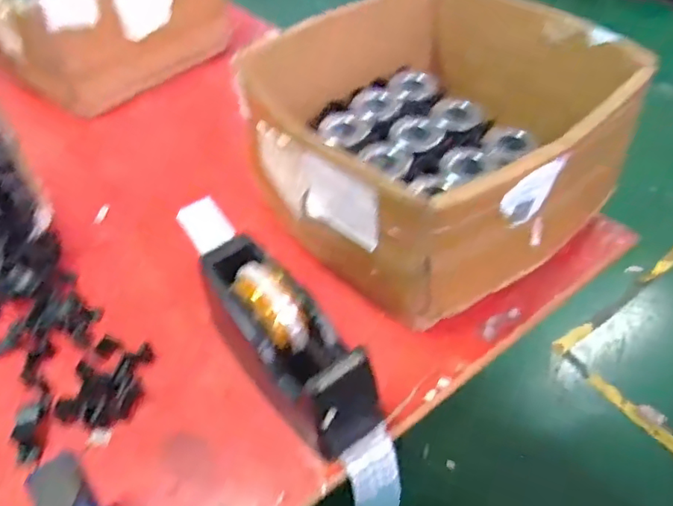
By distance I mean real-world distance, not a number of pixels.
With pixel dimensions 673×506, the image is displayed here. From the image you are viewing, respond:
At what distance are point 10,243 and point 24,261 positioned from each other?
0.028 m

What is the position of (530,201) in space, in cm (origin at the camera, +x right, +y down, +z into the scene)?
(16.9, -4.5, 47.5)

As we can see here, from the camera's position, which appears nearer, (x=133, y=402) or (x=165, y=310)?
(x=133, y=402)

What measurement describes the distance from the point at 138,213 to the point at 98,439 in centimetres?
33.2

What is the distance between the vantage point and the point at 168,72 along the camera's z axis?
0.926m

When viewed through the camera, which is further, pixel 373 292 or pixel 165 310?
pixel 165 310

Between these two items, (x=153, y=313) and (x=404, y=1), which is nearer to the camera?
(x=153, y=313)

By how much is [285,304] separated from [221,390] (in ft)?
0.427

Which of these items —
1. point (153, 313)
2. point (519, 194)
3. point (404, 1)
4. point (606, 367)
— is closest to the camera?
point (519, 194)

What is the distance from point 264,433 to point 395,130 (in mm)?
374

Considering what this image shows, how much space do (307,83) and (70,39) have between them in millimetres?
379

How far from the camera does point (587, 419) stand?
1.375 m

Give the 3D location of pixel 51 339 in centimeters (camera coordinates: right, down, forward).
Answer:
(-29.2, 8.9, 55.7)

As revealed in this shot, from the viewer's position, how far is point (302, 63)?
0.629 m

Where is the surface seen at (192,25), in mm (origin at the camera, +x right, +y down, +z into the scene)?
(-237, -375, 905)

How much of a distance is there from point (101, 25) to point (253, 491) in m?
0.692

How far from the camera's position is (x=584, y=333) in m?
1.431

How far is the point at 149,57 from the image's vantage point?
88.7 cm

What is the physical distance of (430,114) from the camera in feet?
2.171

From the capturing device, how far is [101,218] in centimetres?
71.2

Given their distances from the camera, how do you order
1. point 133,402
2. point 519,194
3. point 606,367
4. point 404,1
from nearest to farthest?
point 519,194 < point 133,402 < point 404,1 < point 606,367

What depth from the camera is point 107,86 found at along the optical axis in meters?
0.863

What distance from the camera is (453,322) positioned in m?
0.548
